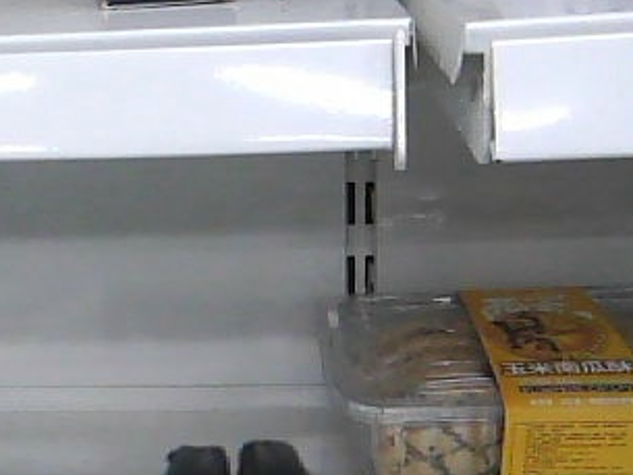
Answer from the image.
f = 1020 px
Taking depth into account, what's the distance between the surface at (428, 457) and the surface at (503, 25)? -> Roughly 33.5 centimetres.
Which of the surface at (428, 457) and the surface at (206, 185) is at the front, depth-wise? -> The surface at (428, 457).
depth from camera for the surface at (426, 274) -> Roughly 66.4 centimetres.
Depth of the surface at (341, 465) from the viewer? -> Roughly 63.3 centimetres.
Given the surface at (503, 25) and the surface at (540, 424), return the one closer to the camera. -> The surface at (503, 25).
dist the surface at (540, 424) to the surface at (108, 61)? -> Roughly 32.5 centimetres.
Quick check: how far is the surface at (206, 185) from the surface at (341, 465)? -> Roughly 19.4 centimetres.
